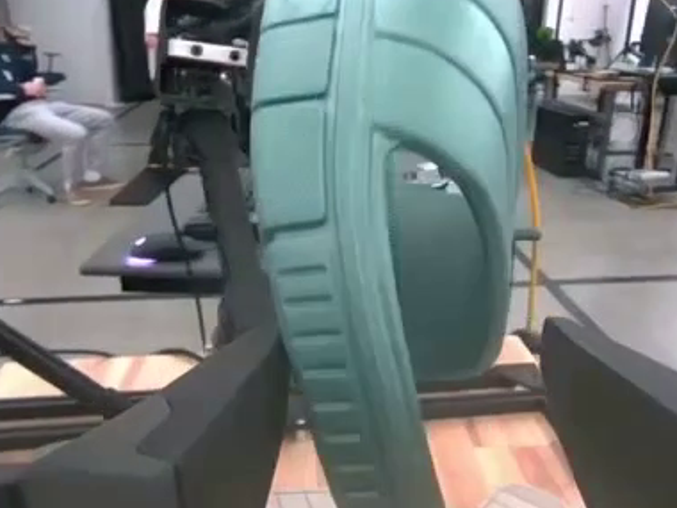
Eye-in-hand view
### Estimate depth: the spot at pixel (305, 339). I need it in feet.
0.3 feet

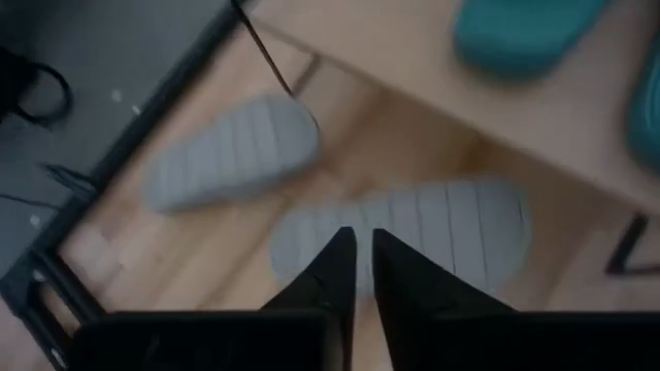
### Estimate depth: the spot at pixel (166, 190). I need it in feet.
1.4 feet

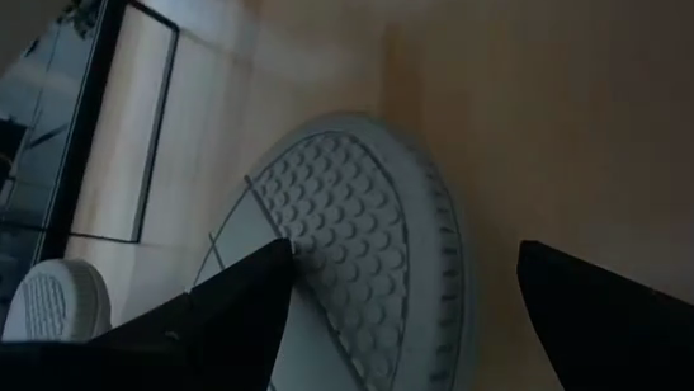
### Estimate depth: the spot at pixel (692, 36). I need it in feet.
0.4 feet

